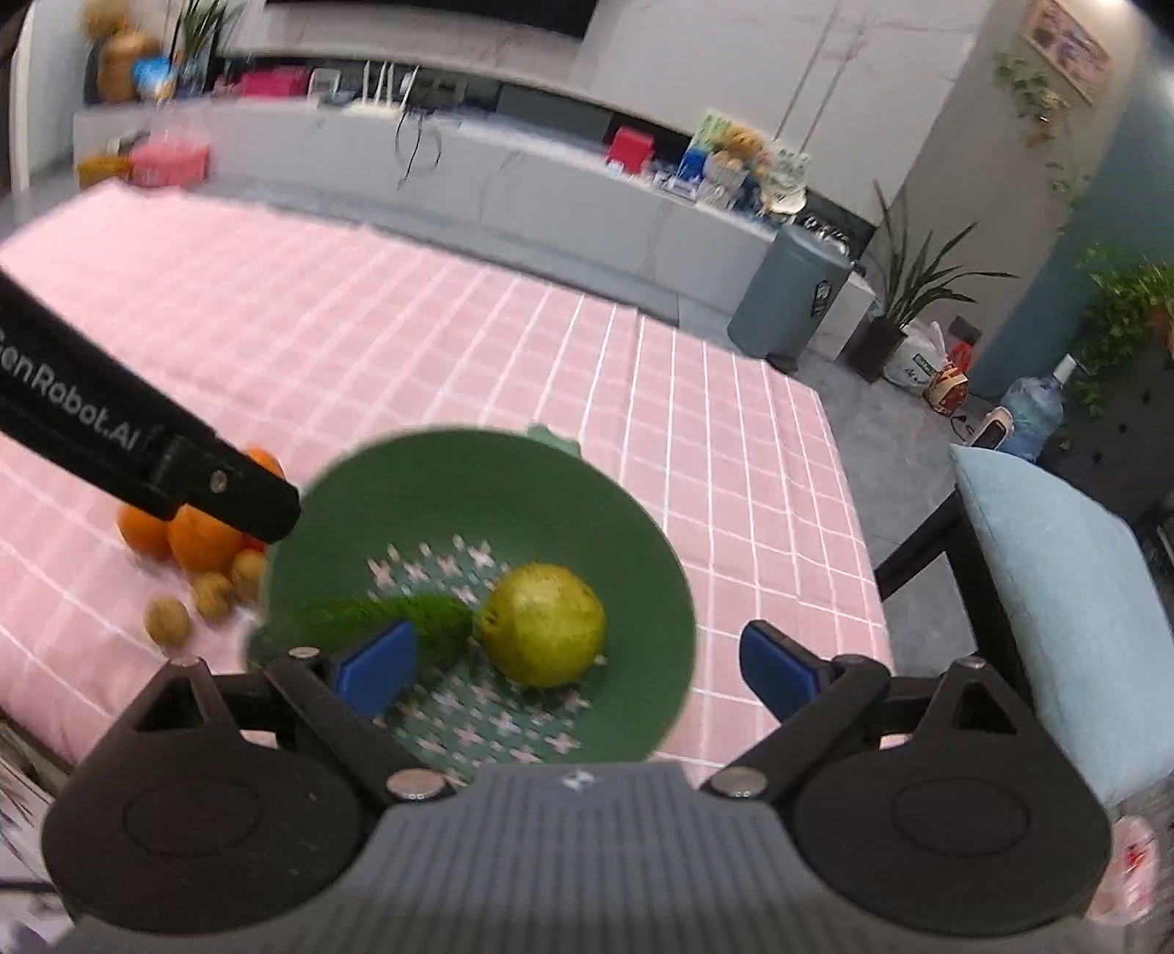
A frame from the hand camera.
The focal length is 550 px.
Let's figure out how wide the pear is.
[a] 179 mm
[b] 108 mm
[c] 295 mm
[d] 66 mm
[d]
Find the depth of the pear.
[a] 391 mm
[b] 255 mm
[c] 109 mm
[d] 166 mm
[b]
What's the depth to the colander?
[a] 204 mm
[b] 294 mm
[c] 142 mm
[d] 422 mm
[b]
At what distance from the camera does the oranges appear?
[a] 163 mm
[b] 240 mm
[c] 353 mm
[b]
